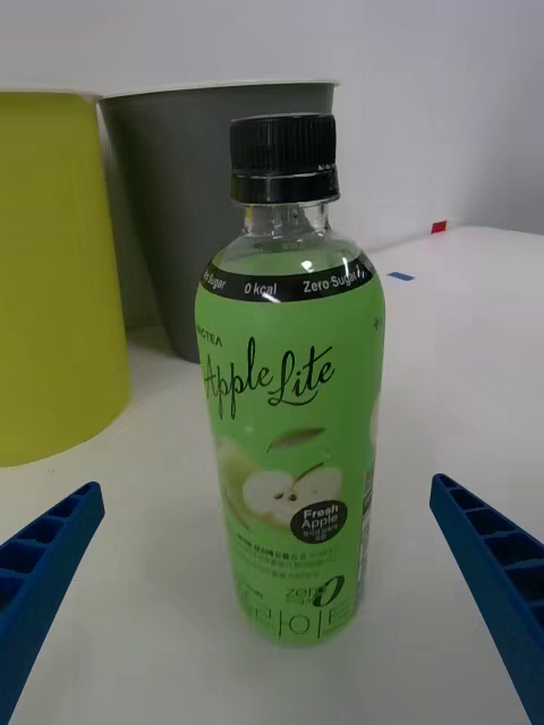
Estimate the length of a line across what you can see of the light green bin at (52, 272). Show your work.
True size ≈ 23.4 cm
Opposite edges: (65, 93), (65, 450)
Size in pixels = 450 - 93 = 357 px
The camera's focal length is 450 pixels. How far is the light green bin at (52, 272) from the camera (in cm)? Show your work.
Distance from the camera = focal length × true size / size in pixels = 450 × 23.4 / 357 = 29.5 cm
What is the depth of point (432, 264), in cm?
65.4
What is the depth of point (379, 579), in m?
0.223
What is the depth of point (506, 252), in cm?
68.5
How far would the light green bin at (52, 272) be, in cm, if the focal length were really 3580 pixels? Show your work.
Distance from the camera = focal length × true size / size in pixels = 3580 × 23.4 / 357 = 234.7 cm
